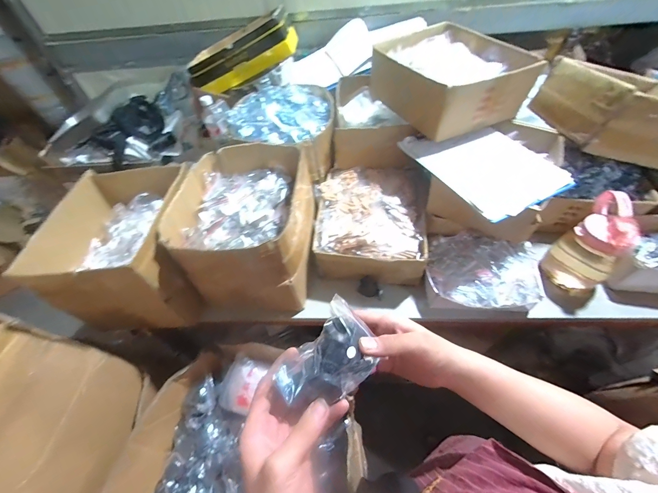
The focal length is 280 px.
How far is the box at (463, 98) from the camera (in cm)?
71.6
